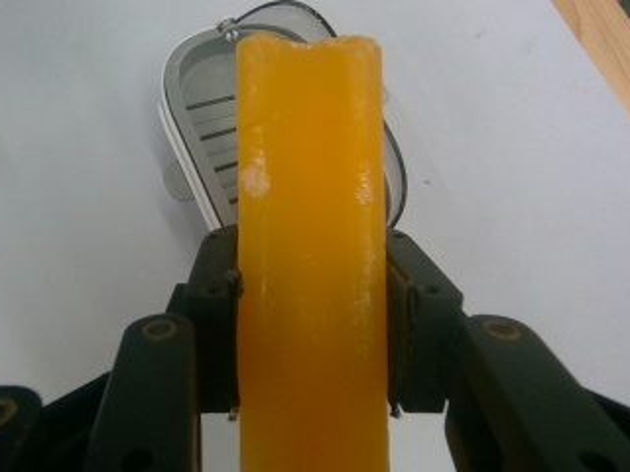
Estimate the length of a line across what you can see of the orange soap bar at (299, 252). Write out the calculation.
Real size: about 2.9 cm
Opposite edges: (237, 252), (384, 252)
Size in pixels = 384 - 237 = 147 px
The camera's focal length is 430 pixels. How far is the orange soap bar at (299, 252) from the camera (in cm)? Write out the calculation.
Distance from the camera = focal length * real size / size in pixels = 430 * 2.9 / 147 = 8.5 cm
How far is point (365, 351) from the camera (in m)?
0.081
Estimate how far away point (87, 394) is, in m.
0.068
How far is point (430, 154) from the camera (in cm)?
24.0
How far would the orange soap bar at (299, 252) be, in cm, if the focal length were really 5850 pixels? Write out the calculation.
Distance from the camera = focal length * real size / size in pixels = 5850 * 2.9 / 147 = 115.4 cm
